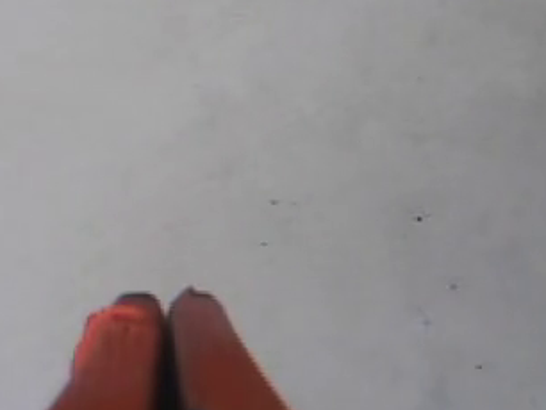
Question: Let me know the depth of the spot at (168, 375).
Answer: 10.2 centimeters

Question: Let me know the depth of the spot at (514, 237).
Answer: 29.8 centimeters

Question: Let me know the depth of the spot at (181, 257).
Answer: 29.0 centimeters

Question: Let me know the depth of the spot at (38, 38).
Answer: 29.5 centimeters

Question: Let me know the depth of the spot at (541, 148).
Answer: 30.2 centimeters

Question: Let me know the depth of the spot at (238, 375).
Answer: 9.5 centimeters

